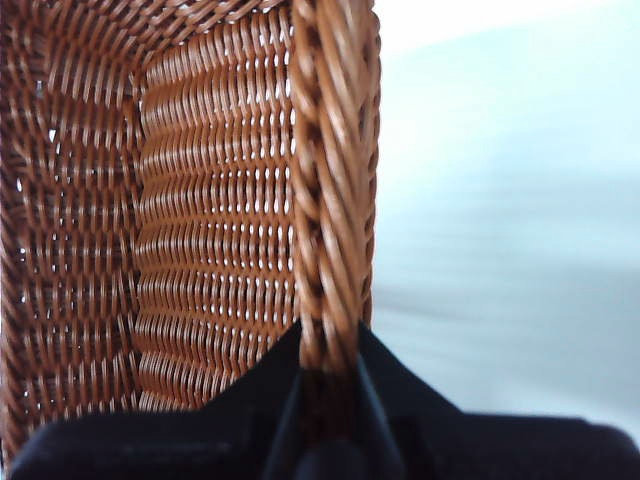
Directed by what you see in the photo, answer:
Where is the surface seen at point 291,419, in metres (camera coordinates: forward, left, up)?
(0.086, 0.007, -0.034)

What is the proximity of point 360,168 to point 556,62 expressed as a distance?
24.4cm

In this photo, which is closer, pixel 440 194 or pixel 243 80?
pixel 243 80

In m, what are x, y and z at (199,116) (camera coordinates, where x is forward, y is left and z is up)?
(0.215, 0.061, 0.058)

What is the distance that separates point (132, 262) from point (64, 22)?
4.80 inches

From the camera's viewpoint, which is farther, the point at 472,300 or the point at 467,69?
the point at 467,69

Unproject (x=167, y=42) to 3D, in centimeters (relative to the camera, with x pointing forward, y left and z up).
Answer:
(22.4, 7.9, 9.7)

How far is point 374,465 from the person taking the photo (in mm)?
85

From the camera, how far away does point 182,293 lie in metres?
0.218

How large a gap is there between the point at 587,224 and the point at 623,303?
0.045 meters

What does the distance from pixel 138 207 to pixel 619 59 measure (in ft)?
0.934

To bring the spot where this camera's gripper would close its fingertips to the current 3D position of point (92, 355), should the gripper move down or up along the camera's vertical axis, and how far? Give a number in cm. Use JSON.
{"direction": "down", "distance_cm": 3.0}

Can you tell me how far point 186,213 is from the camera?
21.8 centimetres

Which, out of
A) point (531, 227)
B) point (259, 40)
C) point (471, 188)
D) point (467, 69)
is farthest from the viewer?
point (467, 69)

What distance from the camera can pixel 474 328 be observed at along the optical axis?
0.264m

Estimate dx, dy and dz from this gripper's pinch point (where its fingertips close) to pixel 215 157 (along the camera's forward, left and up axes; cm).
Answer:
(8.3, 5.2, 6.7)

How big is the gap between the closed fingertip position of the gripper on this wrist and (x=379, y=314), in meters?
0.183

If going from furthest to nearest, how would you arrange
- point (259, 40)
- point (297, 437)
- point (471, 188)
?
point (471, 188) → point (259, 40) → point (297, 437)

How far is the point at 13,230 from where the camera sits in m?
0.211

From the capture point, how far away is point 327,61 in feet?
0.321

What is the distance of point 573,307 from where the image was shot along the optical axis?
0.784 ft

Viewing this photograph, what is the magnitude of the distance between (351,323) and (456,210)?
0.681ft

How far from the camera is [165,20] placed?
0.690 ft

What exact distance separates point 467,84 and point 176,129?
0.652ft

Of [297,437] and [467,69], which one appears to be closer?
[297,437]

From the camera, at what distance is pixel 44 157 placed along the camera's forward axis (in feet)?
0.721

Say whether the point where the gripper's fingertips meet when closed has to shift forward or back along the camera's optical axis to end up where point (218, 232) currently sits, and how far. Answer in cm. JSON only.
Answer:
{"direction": "forward", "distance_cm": 8.0}
